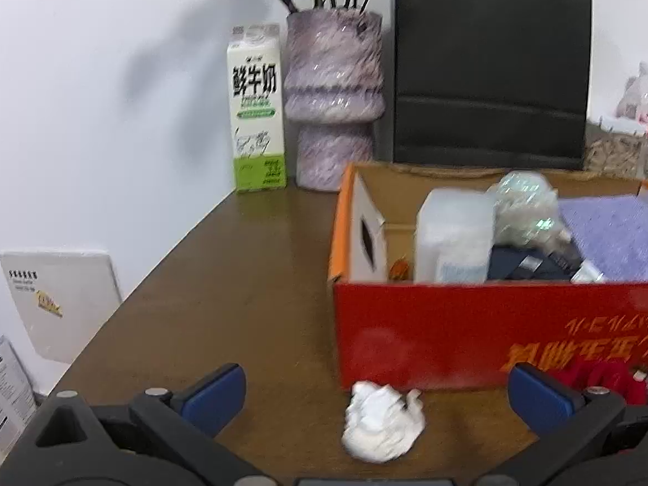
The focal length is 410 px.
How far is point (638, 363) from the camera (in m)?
0.214
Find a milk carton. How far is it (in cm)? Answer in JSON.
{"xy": [253, 50], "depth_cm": 47.2}
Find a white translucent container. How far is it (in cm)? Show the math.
Pixel: (456, 220)
Endpoints: (415, 234), (493, 236)
Apparent size = sqrt((493 - 415)**2 + (236 - 234)**2) = 78 px
Physical size ~ 4.5 cm
Depth = focal length * physical size / apparent size = 410 * 4.5 / 78 = 23.7 cm
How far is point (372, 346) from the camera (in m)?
0.199
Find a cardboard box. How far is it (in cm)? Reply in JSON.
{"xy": [403, 334], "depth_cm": 19.5}
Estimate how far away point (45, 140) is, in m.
0.612
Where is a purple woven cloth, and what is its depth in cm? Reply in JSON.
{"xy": [622, 235], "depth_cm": 28.5}
